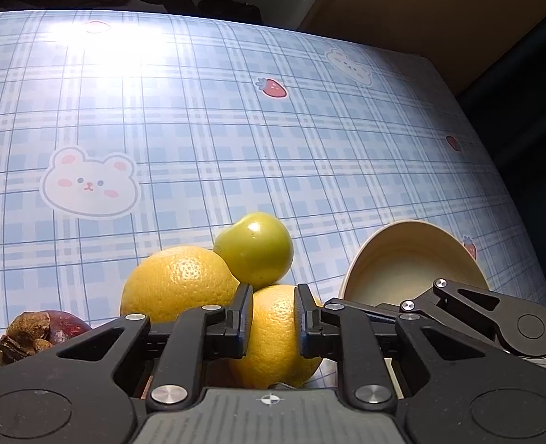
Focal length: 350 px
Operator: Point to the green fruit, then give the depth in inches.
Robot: (254,251), 7 inches
